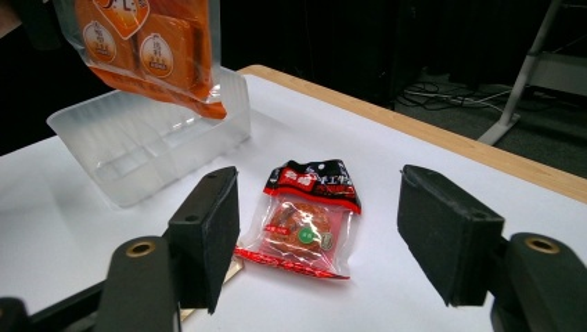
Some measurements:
70 millimeters wide hole, the packet located at 296,240 pass or not
Reply YES or NO. NO
Estimate depth: the packet located at 296,240. 290 millimeters
